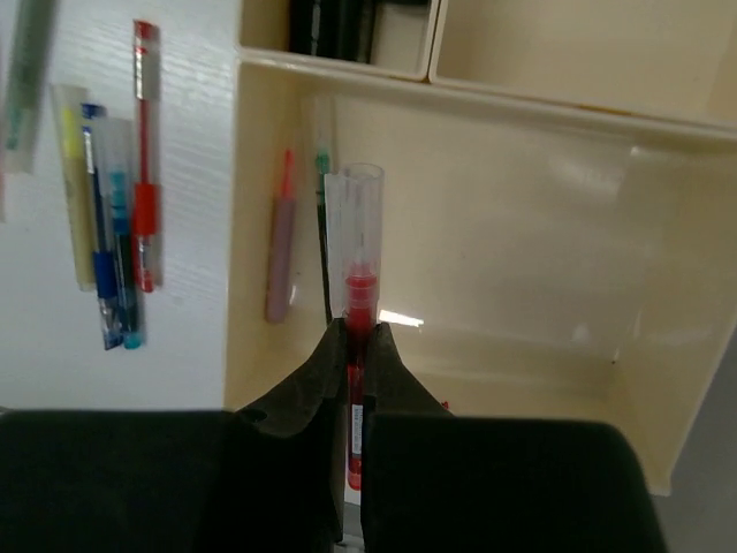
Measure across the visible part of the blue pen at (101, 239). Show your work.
Physical span ≈ 14.6 cm
Edge pixels: (91, 104), (110, 348)
Apparent span = √((110 − 91)² + (348 − 104)²) = 245 px
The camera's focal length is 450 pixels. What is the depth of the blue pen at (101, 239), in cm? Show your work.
Distance from the camera = focal length × physical span / apparent span = 450 × 14.6 / 245 = 26.8 cm
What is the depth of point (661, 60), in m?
0.223
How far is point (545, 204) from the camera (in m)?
0.248
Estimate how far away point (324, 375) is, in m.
0.097
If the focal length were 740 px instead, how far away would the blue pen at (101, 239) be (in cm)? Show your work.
Distance from the camera = focal length × physical span / apparent span = 740 × 14.6 / 245 = 44.1 cm
